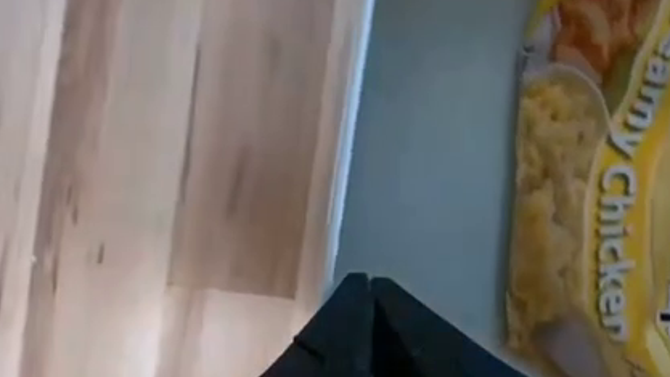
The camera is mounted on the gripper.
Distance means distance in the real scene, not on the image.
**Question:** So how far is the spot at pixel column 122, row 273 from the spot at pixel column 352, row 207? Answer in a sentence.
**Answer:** My estimate is 8.1 centimetres.

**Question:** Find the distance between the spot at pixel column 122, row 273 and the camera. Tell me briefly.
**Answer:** 17.1 centimetres.

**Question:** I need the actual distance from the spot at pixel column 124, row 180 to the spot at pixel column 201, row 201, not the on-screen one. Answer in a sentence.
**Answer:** They're about 2.6 centimetres apart.

